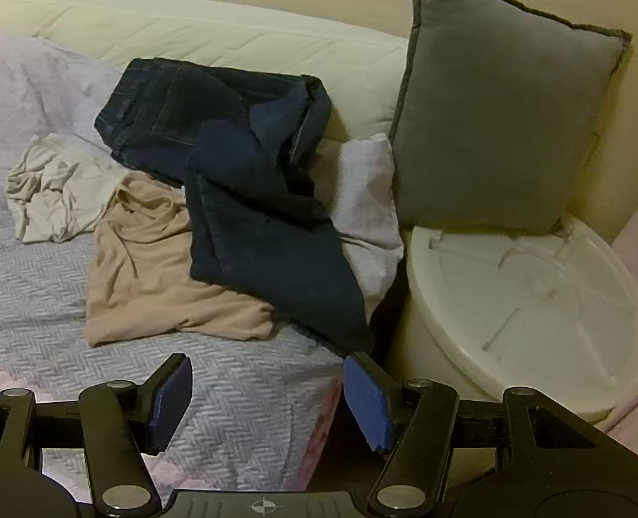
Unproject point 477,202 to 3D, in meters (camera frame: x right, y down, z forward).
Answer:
(0.258, -0.089, 0.728)

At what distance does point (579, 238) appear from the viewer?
2.537ft

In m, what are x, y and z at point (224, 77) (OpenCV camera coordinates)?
(-0.153, -0.304, 0.731)

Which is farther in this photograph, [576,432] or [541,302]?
[541,302]

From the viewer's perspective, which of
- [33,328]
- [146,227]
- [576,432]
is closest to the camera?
[576,432]

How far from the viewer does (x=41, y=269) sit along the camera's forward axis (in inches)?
21.77

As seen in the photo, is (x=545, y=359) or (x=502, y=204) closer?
(x=545, y=359)

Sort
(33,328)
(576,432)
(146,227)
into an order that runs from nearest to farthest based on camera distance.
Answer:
(576,432), (33,328), (146,227)

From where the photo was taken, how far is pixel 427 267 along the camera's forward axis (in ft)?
2.18

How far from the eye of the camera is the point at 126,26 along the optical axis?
0.81 meters

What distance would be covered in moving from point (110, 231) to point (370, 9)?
63.0 cm

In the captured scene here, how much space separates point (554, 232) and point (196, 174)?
2.049 feet

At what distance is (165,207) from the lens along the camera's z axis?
2.116ft

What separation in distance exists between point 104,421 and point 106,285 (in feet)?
1.71

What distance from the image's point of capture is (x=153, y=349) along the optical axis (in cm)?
50.8

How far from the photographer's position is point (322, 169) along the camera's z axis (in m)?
0.70

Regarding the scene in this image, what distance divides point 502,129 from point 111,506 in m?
0.73

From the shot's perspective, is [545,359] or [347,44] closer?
[545,359]

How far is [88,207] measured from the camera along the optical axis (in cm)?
62.4

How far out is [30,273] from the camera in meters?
0.55

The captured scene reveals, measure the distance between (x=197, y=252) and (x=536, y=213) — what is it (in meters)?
0.57

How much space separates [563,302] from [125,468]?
73.1 centimetres

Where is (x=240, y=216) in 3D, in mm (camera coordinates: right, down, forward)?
(-103, -56, 611)
